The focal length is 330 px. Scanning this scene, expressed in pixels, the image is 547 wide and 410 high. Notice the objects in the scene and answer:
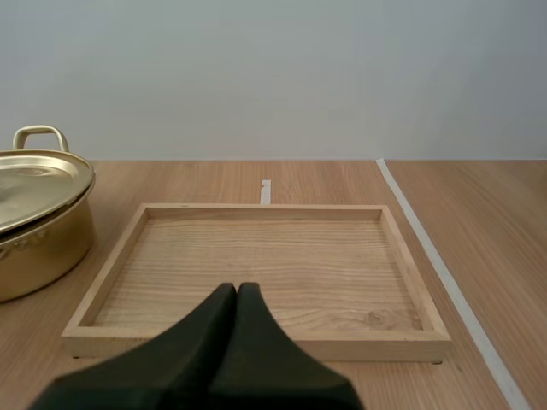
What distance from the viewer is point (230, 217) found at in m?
0.346

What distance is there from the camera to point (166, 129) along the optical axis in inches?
17.91

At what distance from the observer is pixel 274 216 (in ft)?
1.134

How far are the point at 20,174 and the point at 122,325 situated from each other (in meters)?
0.172

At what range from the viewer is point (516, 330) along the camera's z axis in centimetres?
24.8

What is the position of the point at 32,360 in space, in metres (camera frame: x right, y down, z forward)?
(-0.170, 0.107, 0.229)

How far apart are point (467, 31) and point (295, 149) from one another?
0.250 meters

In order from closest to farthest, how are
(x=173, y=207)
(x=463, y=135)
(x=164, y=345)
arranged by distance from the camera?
(x=164, y=345)
(x=173, y=207)
(x=463, y=135)

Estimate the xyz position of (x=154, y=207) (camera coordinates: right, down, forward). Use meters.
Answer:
(-0.126, 0.000, 0.342)

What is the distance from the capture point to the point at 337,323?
245 millimetres

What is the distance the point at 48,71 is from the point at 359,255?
0.435m

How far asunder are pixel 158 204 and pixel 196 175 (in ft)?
0.355

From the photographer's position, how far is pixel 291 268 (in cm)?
29.1

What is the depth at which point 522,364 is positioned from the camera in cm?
22.6

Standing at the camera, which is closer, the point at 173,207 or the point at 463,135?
the point at 173,207

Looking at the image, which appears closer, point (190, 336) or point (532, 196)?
point (190, 336)

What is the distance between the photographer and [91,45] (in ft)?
1.292

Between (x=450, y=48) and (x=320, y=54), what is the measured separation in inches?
6.19

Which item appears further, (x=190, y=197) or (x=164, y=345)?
(x=190, y=197)

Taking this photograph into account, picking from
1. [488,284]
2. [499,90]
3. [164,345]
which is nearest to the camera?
[164,345]

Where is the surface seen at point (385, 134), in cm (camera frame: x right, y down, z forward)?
(15.1, -10.2, 45.8)

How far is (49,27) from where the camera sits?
383 mm

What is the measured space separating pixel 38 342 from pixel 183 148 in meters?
0.298
